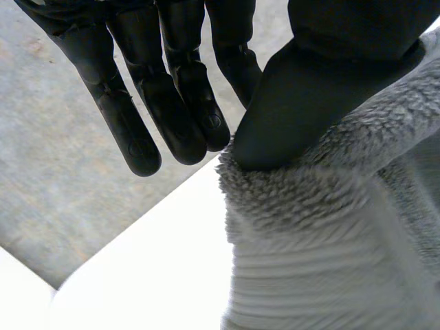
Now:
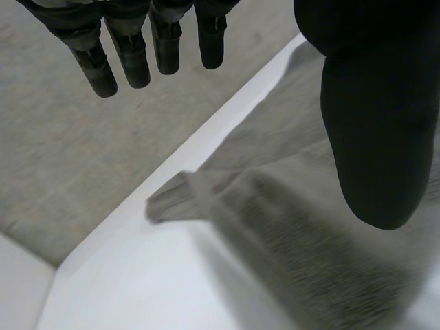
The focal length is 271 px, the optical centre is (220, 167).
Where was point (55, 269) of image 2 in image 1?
[54, 290]
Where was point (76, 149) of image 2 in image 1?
[91, 167]
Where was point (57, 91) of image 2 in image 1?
[78, 108]
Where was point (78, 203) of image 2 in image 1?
[86, 223]
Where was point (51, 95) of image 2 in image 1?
[72, 112]
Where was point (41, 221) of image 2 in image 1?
[47, 238]
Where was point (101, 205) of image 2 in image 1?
[109, 226]
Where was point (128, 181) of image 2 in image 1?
[140, 204]
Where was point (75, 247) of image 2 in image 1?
[78, 267]
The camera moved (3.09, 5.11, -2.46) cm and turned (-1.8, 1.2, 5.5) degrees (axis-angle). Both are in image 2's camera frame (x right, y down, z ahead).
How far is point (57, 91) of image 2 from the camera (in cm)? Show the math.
Match in image 1: (78, 108)
Lens distortion: small
With the camera's turn undone = (78, 108) rotated by (1.8, -1.2, -5.5) degrees = (64, 113)
Parallax in y = 113 - 91 = 22 px
Pixels from centre = 113 - 167 = -54 px
Depth = (focal length · move down - pixels from centre · move ahead) / parallax = (271 · 5.11 - (-54) · (-2.46)) / 22 = (1384.81 - 132.84) / 22 = 1251.97 / 22 = 56.9 cm
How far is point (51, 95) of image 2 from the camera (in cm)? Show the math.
Match in image 1: (72, 112)
Lens distortion: small
With the camera's turn undone = (72, 112) rotated by (1.8, -1.2, -5.5) degrees = (59, 117)
Parallax in y = 117 - 95 = 22 px
Pixels from centre = 117 - 167 = -50 px
Depth = (focal length · move down - pixels from centre · move ahead) / parallax = (271 · 5.11 - (-50) · (-2.46)) / 22 = (1384.81 - 123) / 22 = 1261.81 / 22 = 57.4 cm
